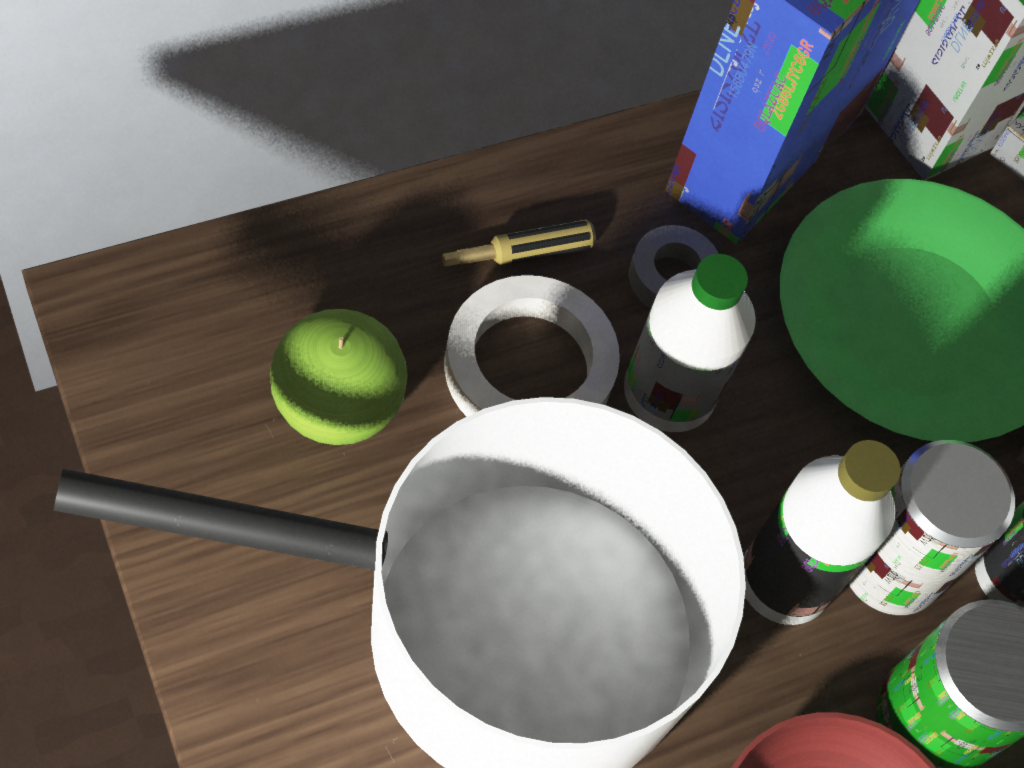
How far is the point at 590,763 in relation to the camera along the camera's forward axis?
875mm

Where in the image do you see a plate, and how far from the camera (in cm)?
(912,308), 111.7 cm

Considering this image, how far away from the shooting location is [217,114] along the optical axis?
1.473m

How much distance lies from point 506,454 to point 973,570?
30.9cm

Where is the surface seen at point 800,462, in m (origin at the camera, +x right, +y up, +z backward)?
(0.185, -0.050, -1.058)

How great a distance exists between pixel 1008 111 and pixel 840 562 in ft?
1.328

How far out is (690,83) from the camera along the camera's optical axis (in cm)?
174.5

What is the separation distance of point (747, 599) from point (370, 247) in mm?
336

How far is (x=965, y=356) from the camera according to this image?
43.51 inches

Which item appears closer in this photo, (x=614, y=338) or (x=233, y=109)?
(x=614, y=338)

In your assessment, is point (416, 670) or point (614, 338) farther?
point (614, 338)

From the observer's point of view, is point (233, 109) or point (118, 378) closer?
point (118, 378)

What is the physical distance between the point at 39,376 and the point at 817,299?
3.147 feet

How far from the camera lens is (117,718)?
1.628 meters

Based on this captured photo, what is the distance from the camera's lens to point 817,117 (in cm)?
106.1

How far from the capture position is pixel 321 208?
1.101m

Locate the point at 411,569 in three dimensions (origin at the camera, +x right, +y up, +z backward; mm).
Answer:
(-60, -111, -989)

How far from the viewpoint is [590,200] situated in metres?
1.131
